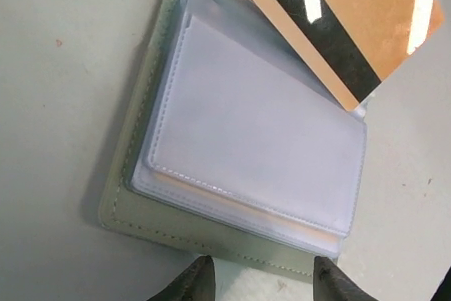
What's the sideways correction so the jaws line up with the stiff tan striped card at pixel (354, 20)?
0.035 m right
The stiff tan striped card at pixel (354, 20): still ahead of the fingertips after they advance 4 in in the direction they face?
nope
